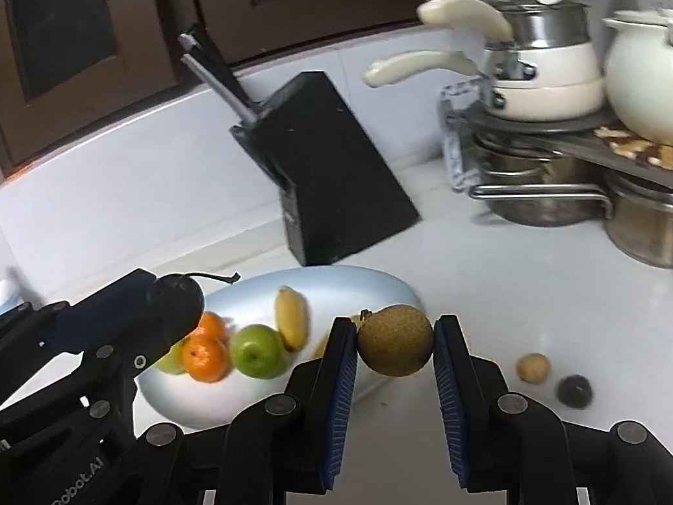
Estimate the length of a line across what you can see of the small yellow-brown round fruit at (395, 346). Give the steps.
Physical size ≈ 2.1 cm
Endpoints: (395, 305), (395, 376)
Size in pixels = 376 - 305 = 71 px
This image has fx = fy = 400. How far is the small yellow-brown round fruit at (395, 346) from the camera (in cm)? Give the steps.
Depth = focal length × physical size / size in pixels = 400 × 2.1 / 71 = 11.8 cm
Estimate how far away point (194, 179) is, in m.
0.50
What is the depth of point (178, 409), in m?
0.31
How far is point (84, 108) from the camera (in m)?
0.42
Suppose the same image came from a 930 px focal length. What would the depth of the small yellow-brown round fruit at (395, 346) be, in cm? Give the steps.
Depth = focal length × physical size / size in pixels = 930 × 2.1 / 71 = 27.5 cm
